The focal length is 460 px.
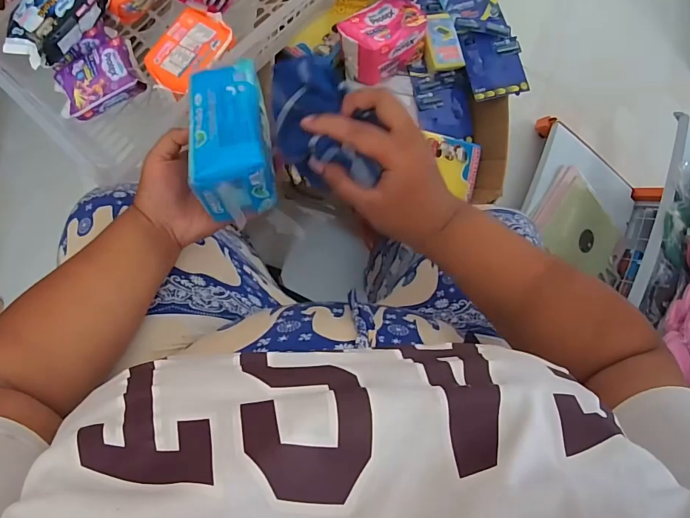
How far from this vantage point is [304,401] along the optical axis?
176 millimetres

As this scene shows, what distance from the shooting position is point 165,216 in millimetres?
381

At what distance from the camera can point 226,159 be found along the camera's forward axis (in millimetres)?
340

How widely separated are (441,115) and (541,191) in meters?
0.401

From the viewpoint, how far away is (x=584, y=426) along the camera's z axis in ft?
0.569

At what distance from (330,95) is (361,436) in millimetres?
254

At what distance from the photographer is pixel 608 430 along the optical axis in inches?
6.77

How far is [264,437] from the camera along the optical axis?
160mm

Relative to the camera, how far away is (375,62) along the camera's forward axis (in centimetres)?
66.0

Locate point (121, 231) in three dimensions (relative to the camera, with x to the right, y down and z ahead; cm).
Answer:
(-19.1, -2.6, 35.8)

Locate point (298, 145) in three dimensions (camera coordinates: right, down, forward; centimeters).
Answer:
(-3.3, -8.7, 34.2)

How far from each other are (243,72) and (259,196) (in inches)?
4.61

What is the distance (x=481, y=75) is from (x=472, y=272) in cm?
49.6

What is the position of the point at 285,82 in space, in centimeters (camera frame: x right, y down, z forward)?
(-4.1, -13.6, 32.9)

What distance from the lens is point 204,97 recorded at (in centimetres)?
36.7

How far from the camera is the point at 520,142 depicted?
1532 millimetres
